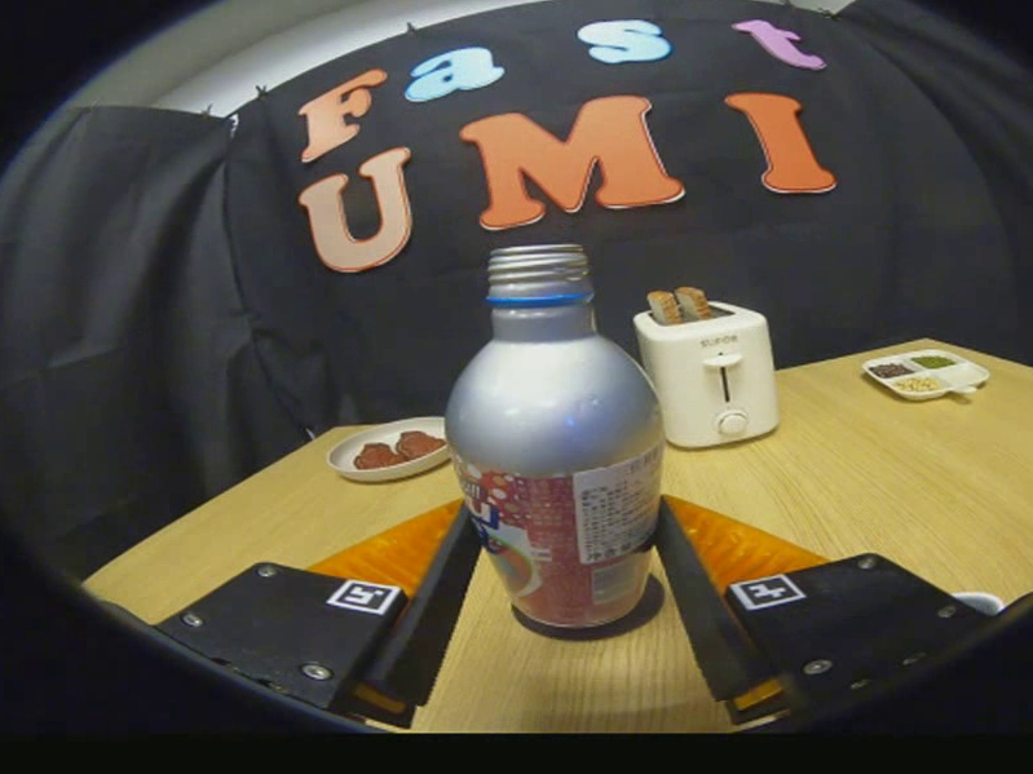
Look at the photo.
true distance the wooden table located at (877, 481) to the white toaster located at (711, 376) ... 219 mm
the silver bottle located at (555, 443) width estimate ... 61 mm
